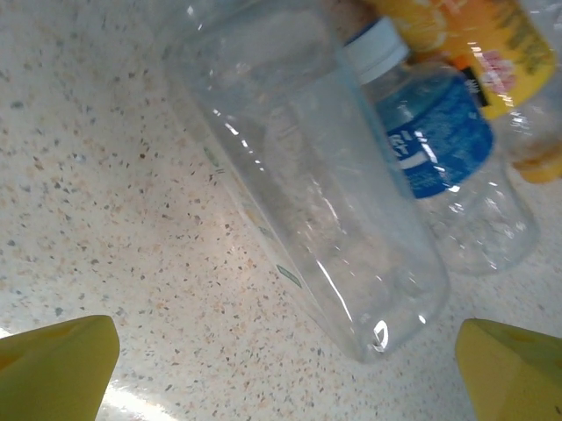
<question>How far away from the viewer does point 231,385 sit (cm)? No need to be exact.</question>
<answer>21 cm</answer>
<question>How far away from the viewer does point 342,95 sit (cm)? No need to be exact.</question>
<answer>11 cm</answer>
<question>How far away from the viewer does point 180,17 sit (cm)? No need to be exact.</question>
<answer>17 cm</answer>
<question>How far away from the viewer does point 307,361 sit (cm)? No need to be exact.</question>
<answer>23 cm</answer>
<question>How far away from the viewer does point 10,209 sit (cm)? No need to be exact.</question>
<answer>15 cm</answer>
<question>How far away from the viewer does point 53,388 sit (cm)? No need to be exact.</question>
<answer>7 cm</answer>
